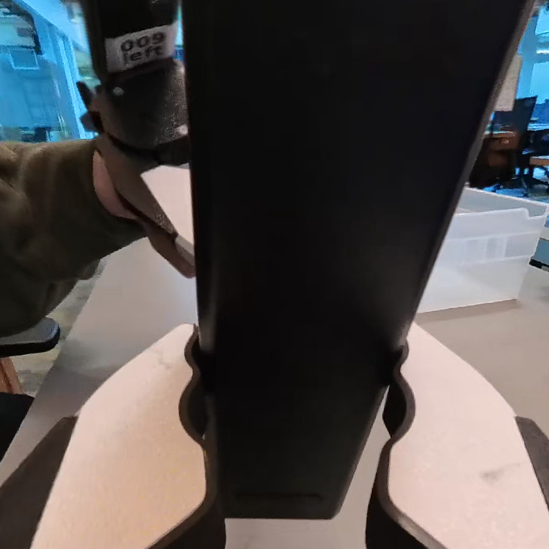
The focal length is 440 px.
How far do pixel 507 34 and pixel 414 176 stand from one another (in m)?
0.02

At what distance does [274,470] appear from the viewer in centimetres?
12.5

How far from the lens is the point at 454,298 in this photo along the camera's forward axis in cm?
46.4

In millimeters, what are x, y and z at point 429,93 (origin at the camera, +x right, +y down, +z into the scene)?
(25, -27, 75)

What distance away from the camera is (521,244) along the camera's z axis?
45.4cm

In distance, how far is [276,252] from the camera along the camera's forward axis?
3.56 inches

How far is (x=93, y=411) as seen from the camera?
0.295 ft

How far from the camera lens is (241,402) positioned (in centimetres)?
11.1

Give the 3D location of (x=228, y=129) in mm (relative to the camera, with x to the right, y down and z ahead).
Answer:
(-7, -23, 79)

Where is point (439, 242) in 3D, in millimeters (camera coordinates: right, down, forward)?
(34, -5, 90)

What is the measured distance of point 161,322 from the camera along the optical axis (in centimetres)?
46.9

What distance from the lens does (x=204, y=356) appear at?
108 mm

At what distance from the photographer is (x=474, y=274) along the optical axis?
45.6 cm
